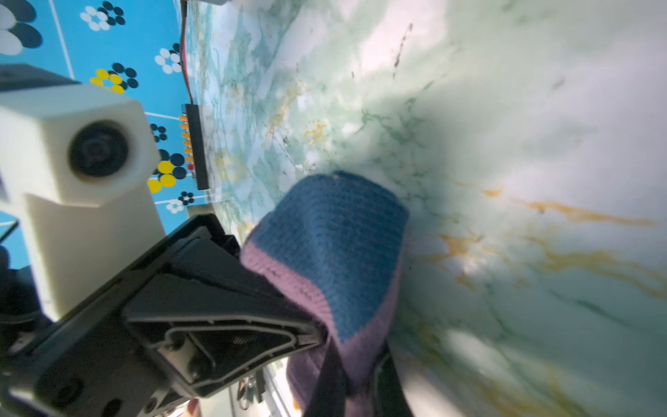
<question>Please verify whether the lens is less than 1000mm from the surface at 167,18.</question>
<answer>Yes.</answer>
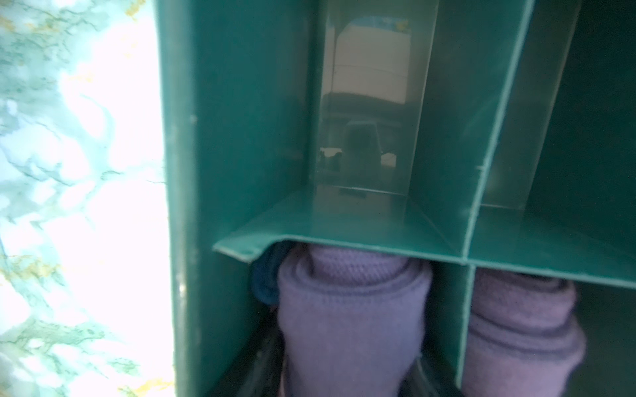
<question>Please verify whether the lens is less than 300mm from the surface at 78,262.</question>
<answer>Yes.</answer>
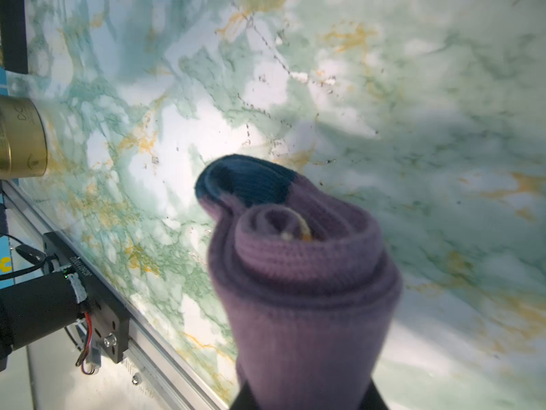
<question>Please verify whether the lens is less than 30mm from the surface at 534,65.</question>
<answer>No.</answer>
